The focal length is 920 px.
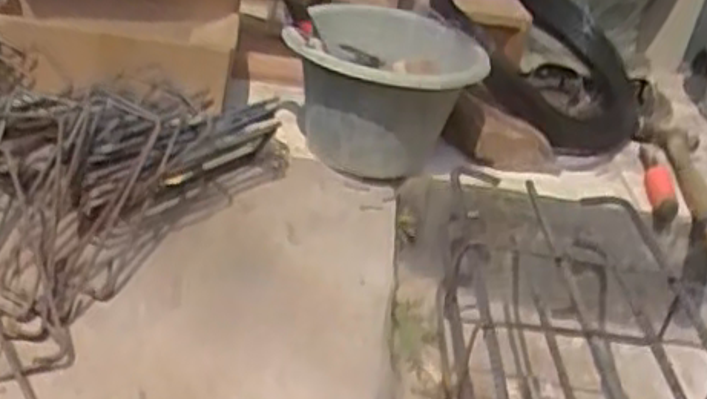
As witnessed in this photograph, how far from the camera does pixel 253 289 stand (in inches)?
39.96

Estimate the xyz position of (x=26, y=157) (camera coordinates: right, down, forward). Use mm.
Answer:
(-349, -45, 968)

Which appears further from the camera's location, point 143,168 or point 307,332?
point 307,332

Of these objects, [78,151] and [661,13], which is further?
[661,13]

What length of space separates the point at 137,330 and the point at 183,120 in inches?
8.90

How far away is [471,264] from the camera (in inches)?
44.21

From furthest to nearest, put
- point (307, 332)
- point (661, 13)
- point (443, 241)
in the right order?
point (661, 13) > point (443, 241) > point (307, 332)

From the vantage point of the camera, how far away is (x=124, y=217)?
0.988 m

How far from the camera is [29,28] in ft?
3.338

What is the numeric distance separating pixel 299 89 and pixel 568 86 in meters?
0.382

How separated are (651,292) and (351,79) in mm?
480

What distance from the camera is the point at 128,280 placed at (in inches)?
38.73

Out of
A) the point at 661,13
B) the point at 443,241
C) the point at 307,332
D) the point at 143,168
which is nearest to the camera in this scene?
the point at 143,168

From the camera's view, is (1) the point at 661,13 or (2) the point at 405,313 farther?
(1) the point at 661,13

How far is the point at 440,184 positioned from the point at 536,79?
298 millimetres

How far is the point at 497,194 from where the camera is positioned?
1.100 metres

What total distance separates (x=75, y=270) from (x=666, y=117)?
2.740ft

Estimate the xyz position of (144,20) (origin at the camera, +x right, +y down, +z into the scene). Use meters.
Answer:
(-0.248, -0.213, 1.085)

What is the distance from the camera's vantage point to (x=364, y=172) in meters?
1.154

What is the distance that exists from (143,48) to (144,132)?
0.479 ft

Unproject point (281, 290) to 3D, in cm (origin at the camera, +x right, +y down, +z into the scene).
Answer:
(-8.0, 10.1, 101.4)

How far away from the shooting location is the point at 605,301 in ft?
3.771

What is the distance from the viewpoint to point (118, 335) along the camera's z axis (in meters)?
0.919
